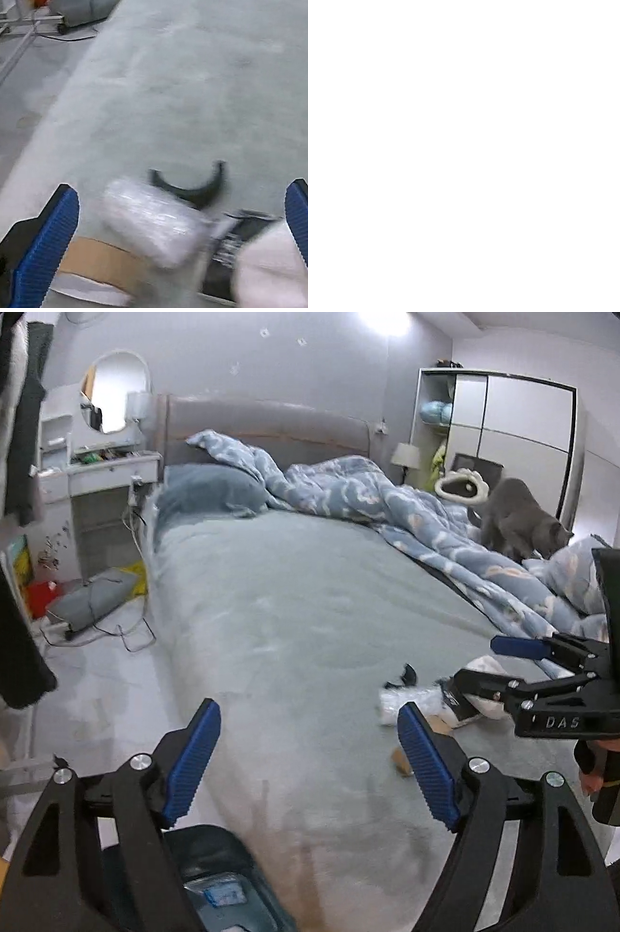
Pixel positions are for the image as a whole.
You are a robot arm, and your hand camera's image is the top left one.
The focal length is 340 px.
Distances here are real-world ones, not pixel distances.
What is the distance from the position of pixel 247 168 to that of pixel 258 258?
106mm

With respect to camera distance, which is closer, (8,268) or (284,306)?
(8,268)

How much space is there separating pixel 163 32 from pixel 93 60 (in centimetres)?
9.1

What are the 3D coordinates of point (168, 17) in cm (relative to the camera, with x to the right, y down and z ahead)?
(1.7, -17.4, 40.3)

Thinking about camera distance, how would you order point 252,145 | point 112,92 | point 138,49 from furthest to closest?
point 138,49
point 112,92
point 252,145

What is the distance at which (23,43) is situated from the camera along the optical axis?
118.0 cm

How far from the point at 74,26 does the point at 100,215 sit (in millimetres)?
1222

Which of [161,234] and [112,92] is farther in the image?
[112,92]

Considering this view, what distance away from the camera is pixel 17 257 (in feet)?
0.259

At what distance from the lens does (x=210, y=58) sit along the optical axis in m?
0.329

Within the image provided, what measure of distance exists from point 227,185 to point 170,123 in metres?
0.076

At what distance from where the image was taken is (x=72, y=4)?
4.127 ft

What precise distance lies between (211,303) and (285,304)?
57 mm

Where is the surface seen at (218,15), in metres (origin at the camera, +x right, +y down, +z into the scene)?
(0.081, -0.175, 0.392)

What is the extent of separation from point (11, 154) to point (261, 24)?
2.404 ft

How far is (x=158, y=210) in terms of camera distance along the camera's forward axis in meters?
0.184

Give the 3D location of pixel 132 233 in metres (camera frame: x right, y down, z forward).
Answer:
(-0.013, 0.046, 0.189)

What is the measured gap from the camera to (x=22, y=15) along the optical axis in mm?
1305

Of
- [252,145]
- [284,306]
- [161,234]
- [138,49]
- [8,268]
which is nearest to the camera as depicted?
[8,268]

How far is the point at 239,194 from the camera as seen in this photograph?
0.218 m

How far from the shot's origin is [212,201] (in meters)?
0.216

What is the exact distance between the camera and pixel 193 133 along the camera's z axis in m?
0.261

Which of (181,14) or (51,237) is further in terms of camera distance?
(181,14)
